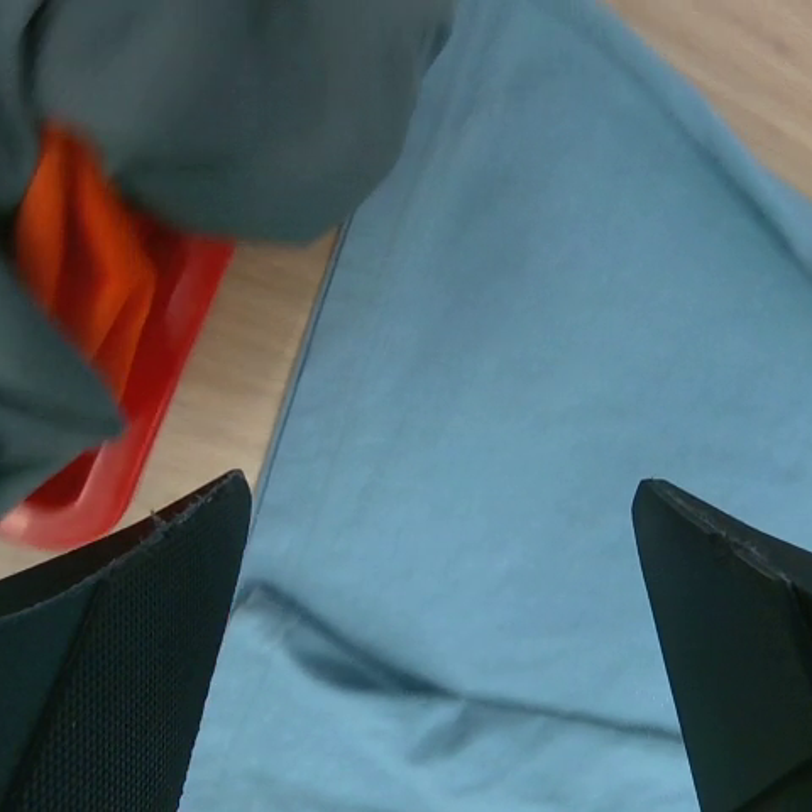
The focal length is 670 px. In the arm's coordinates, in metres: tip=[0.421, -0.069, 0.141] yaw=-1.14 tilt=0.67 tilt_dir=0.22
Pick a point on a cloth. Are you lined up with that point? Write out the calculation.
Cloth: pixel (582, 303)
Spot straight below the gripper: (399, 386)
Gap right in the picture ≈ 0.075 m
Gap up in the picture ≈ 0.033 m
Picture right, in the arm's axes = (cos(yaw), sin(yaw)) = (cos(-1.14), sin(-1.14)) = (0.418, -0.909)
Picture up, in the arm's axes = (-sin(yaw), cos(yaw)) = (0.909, 0.418)
Move = gap right × picture right + gap up × picture up = 0.075 × (0.418, -0.909) + 0.033 × (0.909, 0.418) = (0.061, -0.054) m
New position = tip + move = (0.421, -0.069) + (0.061, -0.054) = (0.482, -0.123) m
Distance to move = √(0.061² + (-0.054)²) = 0.081 m
Lined up (within 0.02 m)? 0.081 ≥ 0.02, so no
